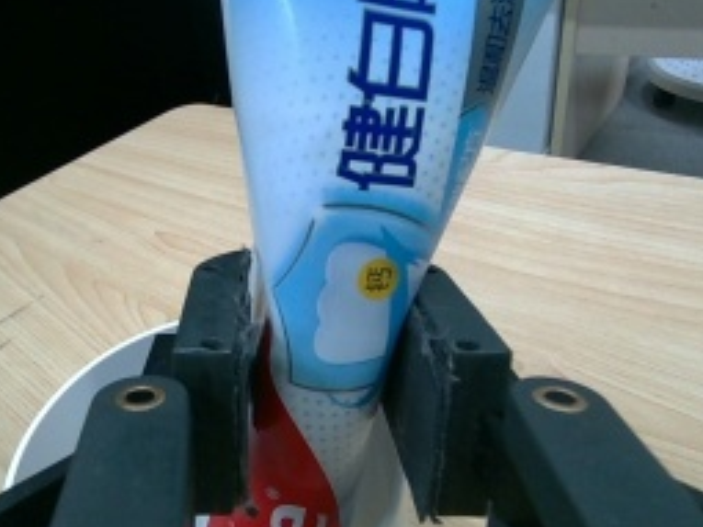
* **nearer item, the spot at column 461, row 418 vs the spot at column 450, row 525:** the spot at column 461, row 418
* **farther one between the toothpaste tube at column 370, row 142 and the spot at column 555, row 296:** the spot at column 555, row 296
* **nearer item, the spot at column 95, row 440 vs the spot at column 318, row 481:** the spot at column 95, row 440
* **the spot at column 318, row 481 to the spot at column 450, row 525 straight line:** 5 inches
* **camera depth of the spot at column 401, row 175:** 3 inches
